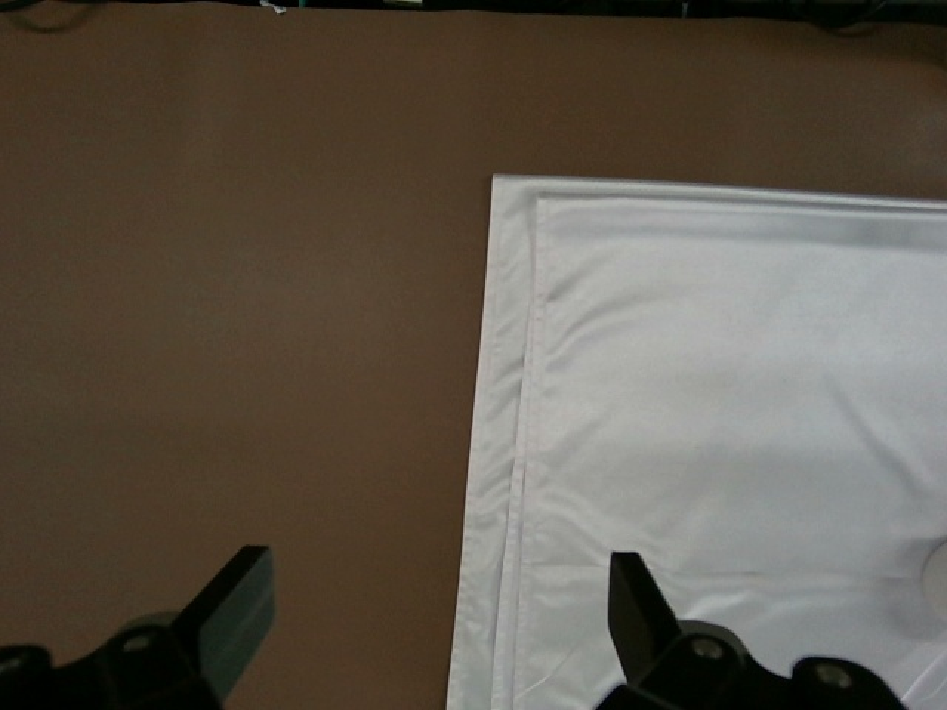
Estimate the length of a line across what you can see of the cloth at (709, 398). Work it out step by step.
Real size ≈ 40.3 cm
Edges: (697, 616), (721, 190)
Apparent size = √((721 − 697)² + (616 − 190)²) = 427 px
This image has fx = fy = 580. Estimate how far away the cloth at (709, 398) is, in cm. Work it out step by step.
Distance from the camera = focal length × real size / apparent size = 580 × 40.3 / 427 = 54.7 cm
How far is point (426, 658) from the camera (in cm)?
56.6
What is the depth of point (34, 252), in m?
0.570
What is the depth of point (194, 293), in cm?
56.4
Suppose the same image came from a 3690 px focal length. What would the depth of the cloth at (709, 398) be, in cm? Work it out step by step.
Distance from the camera = focal length × real size / apparent size = 3690 × 40.3 / 427 = 348.3 cm
